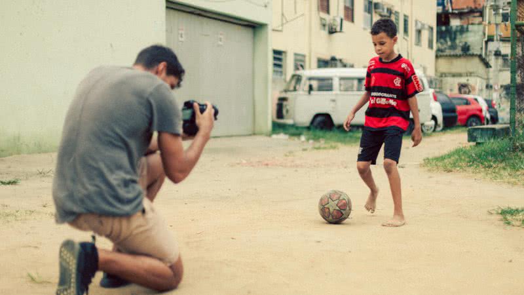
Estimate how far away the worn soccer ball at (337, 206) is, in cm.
553.1
